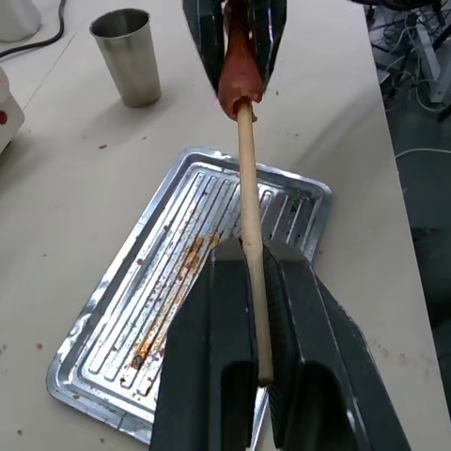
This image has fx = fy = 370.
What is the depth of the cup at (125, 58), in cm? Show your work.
Physical span ≈ 5.0 cm
Edge pixels: (106, 61), (154, 54)
Span in the image = sqrt((154 - 106)^2 + (61 - 54)^2) = 49 px
Depth = focal length * physical span / span in the image = 370 * 5.0 / 49 = 37.8 cm
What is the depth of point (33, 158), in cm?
39.4
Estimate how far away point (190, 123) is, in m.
0.395
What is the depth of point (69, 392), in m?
0.236
